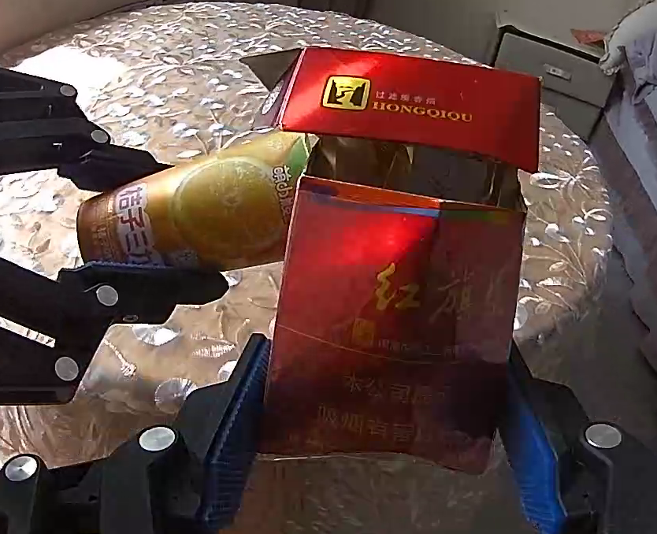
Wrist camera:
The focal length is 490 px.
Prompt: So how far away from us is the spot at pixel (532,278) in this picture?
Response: 31.5 centimeters

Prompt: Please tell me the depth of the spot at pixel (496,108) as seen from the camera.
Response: 9.1 centimeters

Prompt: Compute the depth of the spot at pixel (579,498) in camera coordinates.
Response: 6.3 centimeters

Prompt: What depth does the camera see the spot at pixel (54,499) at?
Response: 6.9 centimeters

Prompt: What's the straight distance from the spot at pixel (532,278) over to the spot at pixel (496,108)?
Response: 25.2 centimeters

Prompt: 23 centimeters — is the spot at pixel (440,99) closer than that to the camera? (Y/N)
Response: Y

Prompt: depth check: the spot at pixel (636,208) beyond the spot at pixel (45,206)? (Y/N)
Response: Y

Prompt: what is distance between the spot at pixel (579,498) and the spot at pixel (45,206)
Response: 35.2 centimeters

